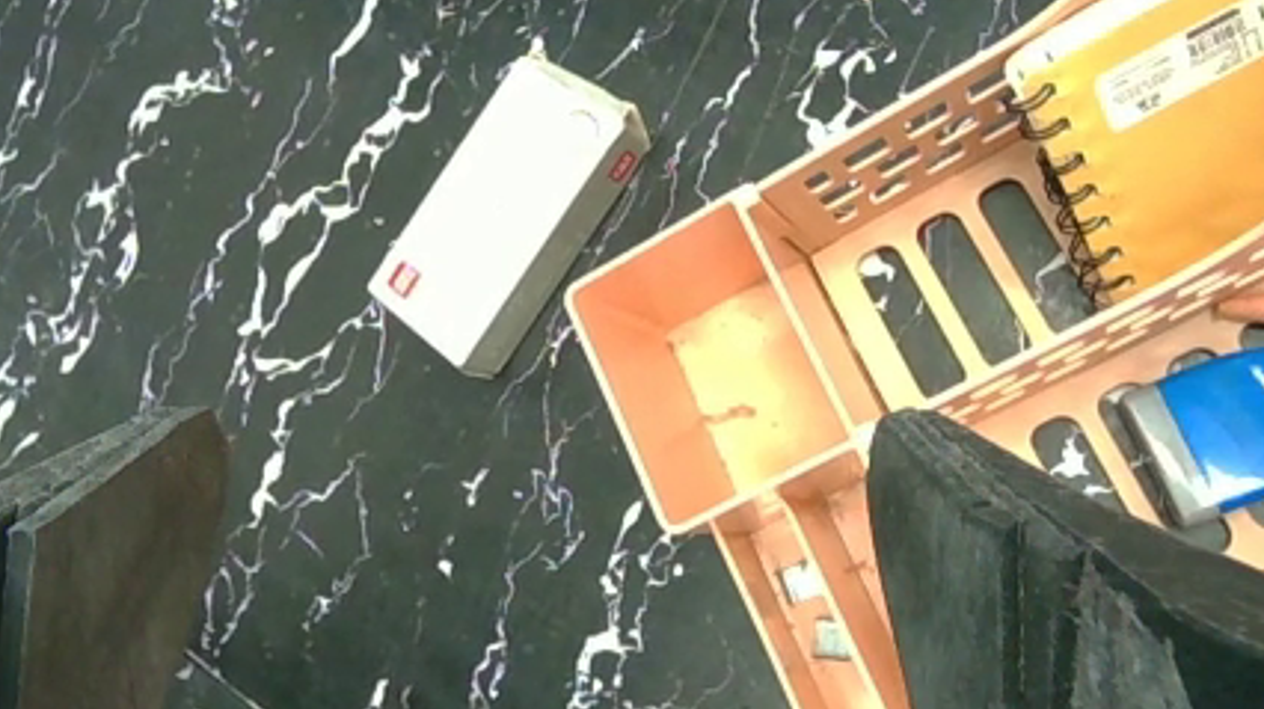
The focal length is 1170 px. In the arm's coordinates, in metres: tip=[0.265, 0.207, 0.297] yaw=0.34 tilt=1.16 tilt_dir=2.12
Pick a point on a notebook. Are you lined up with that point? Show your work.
Notebook: at (1179, 102)
Where the gripper would land if lowered straight down: (913, 519)
Error right in the picture ≈ 0.093 m
Error up in the picture ≈ 0.110 m
Picture right, in the arm's axes = (cos(yaw), sin(yaw)) = (cos(0.34), sin(0.34)) = (0.943, 0.333)
Picture up, in the arm's axes = (-sin(yaw), cos(yaw)) = (-0.333, 0.943)
Move = error right × picture right + error up × picture up = 0.093 × (0.943, 0.333) + 0.110 × (-0.333, 0.943) = (0.051, 0.135) m
New position = tip + move = (0.265, 0.207) + (0.051, 0.135) = (0.316, 0.342) m
Length of the move = √(0.051² + 0.135²) = 0.144 m
Lined up (within 0.02 m)? 0.144 ≥ 0.02, so no
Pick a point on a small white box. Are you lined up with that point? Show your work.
Small white box: at (508, 215)
Where the gripper would land if lowered straight down: (913, 519)
Error right in the picture ≈ -0.135 m
Error up in the picture ≈ 0.115 m
Picture right, in the arm's axes = (cos(yaw), sin(yaw)) = (cos(0.34), sin(0.34)) = (0.943, 0.333)
Picture up, in the arm's axes = (-sin(yaw), cos(yaw)) = (-0.333, 0.943)
Move = error right × picture right + error up × picture up = -0.135 × (0.943, 0.333) + 0.115 × (-0.333, 0.943) = (-0.166, 0.063) m
New position = tip + move = (0.265, 0.207) + (-0.166, 0.063) = (0.099, 0.270) m
Length of the move = √((-0.166)² + 0.063²) = 0.178 m
Lined up (within 0.02 m)? 0.178 ≥ 0.02, so no
